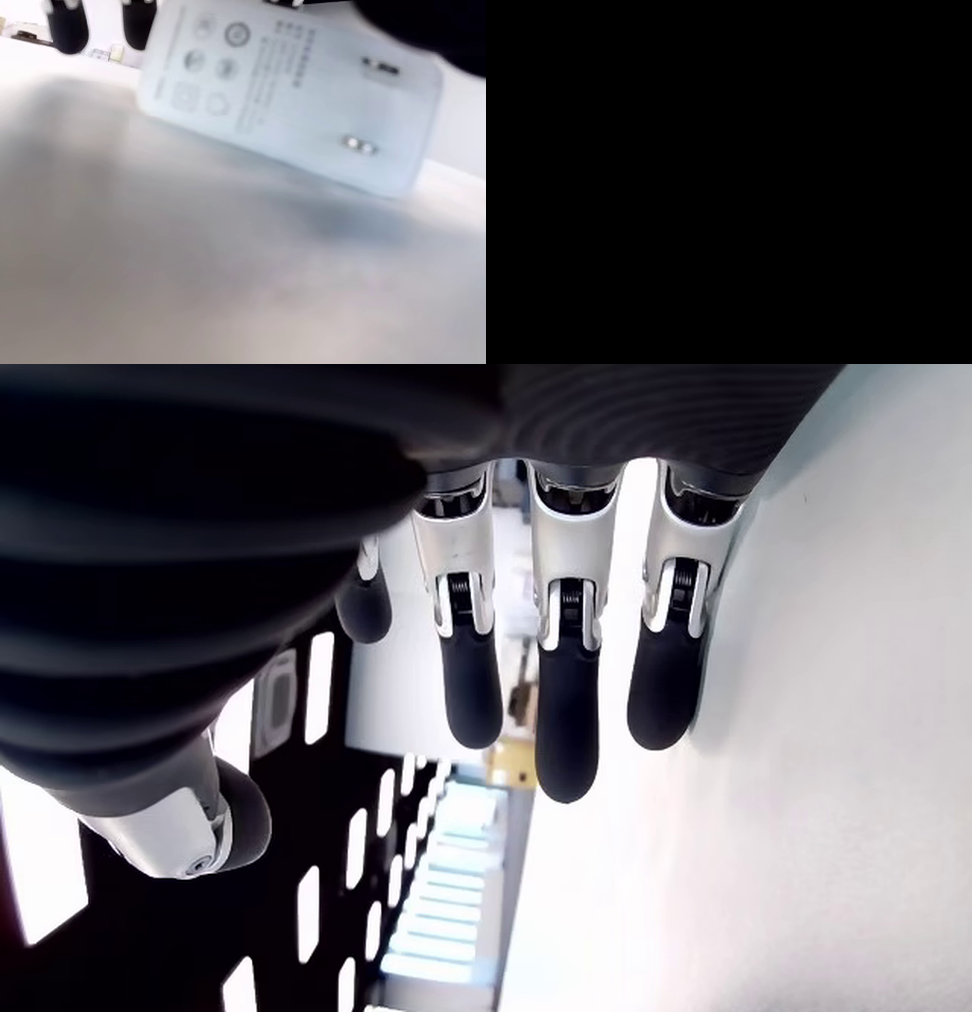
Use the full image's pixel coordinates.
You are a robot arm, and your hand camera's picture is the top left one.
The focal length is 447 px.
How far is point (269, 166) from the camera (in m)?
0.08
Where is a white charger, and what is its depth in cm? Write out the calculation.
Position in the image: (287, 92)
Edges: (266, 156), (315, 16)
Apparent size = √((315 - 266)² + (156 - 16)²) = 148 px
Actual size ≈ 2.8 cm
Depth = focal length · actual size / apparent size = 447 · 2.8 / 148 = 8.5 cm
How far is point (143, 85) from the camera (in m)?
0.09
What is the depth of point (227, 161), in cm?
7.5
